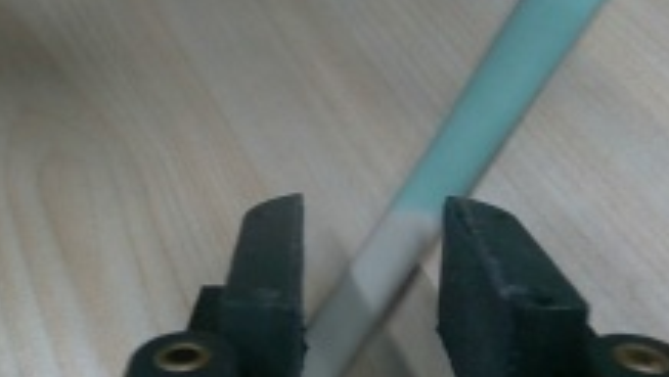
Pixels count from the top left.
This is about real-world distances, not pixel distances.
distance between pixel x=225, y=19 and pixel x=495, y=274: 0.097 metres
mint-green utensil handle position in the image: x=526, y=41
